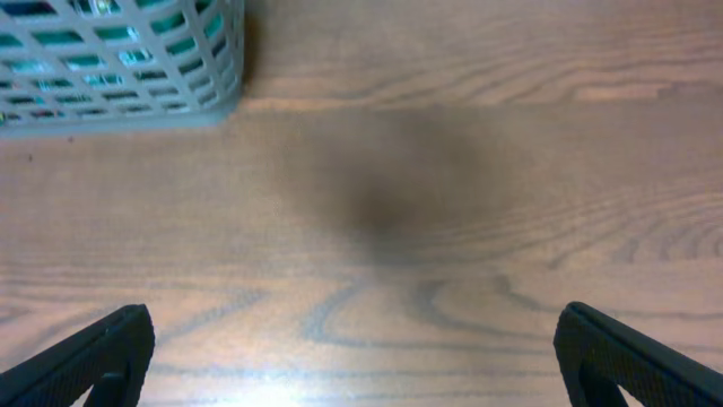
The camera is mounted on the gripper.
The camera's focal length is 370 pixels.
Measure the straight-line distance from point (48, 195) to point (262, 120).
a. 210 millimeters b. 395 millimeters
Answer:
a.
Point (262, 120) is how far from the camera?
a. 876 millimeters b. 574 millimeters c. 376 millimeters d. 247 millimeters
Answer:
c.
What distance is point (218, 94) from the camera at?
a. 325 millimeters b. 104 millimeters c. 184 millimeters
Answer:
a.
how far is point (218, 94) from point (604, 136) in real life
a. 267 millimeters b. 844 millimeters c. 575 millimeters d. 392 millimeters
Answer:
d.
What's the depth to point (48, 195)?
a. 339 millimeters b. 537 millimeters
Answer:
a.
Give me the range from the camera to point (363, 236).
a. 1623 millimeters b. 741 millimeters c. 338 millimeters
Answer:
c.
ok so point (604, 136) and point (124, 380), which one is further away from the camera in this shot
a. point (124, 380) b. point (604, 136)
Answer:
b.
